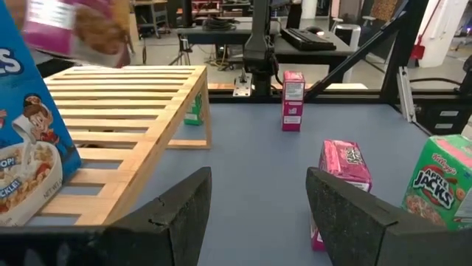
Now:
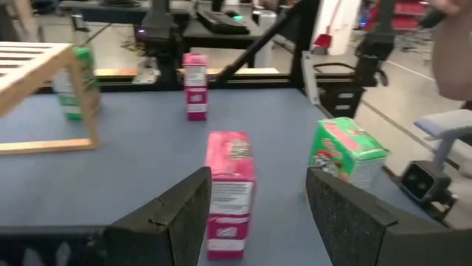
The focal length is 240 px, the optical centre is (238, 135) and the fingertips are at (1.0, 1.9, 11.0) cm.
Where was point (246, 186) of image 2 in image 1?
[363, 186]
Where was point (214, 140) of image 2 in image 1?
[330, 147]
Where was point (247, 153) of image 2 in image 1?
[360, 159]
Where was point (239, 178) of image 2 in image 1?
[357, 179]
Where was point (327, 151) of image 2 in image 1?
[437, 167]
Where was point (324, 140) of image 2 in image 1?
[434, 156]
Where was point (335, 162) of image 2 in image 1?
[447, 177]
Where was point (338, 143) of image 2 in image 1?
[452, 159]
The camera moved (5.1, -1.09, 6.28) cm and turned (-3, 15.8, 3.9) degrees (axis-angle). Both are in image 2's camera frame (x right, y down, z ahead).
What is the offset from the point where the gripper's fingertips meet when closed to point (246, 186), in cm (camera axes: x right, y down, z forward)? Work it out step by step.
Match in image 1: (363, 186)
Lens distortion: small
Without the rotation = (363, 186) rotated by (3, -15.8, -3.9) degrees = (289, 163)
Shift in x = 289 - 246 = 43 px
Pixels from centre = 289 - 238 = 51 px
Depth = (focal length * move right - pixels from centre * move ahead) / shift = (240 * 5.1 - 51 * 6.28) / 43 = (1224 - 320.28) / 43 = 903.72 / 43 = 21.0 cm
Right of the camera = (x - centre x) * depth / focal length = (246 - 238) * 21.0 / 240 = 0.7 cm
Down from the camera = (y - centre y) * depth / focal length = (186 - 135) * 21.0 / 240 = 4.5 cm
Offset = (right, down, depth) - fingertips = (0.7, 4.5, 21.0) - (1.0, 1.9, 11.0) = (-0.3, 2.6, 10.0) cm
Between the fingers? no
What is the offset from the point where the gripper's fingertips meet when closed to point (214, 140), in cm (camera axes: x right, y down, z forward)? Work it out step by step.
Match in image 1: (330, 147)
Lens distortion: small
Without the rotation = (330, 147) rotated by (3, -15.8, -3.9) degrees = (260, 130)
Shift in x = 260 - 214 = 46 px
Pixels from centre = 260 - 238 = 22 px
Depth = (focal length * move right - pixels from centre * move ahead) / shift = (240 * 5.1 - 22 * 6.28) / 46 = (1224 - 138.16) / 46 = 1085.84 / 46 = 23.6 cm
Right of the camera = (x - centre x) * depth / focal length = (214 - 238) * 23.6 / 240 = -2.4 cm
Down from the camera = (y - centre y) * depth / focal length = (140 - 135) * 23.6 / 240 = 0.5 cm
Offset = (right, down, depth) - fingertips = (-2.4, 0.5, 23.6) - (1.0, 1.9, 11.0) = (-3.4, -1.4, 12.6) cm
Between the fingers? no
